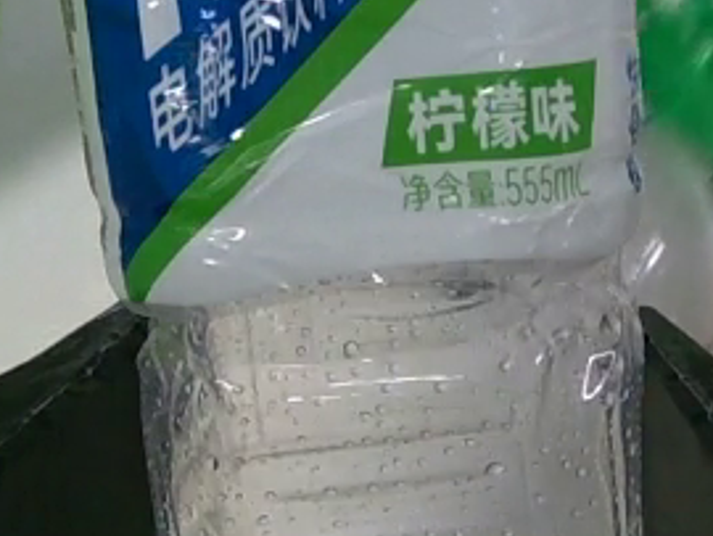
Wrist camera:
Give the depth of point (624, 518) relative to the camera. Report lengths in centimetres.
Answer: 12.9 cm
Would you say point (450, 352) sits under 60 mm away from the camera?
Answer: nope
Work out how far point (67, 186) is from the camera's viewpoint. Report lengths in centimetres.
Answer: 40.8 cm
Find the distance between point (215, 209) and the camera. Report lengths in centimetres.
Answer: 10.6 cm
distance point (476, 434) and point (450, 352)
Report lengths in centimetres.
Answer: 1.1 cm
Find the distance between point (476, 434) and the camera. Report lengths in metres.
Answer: 0.121 m
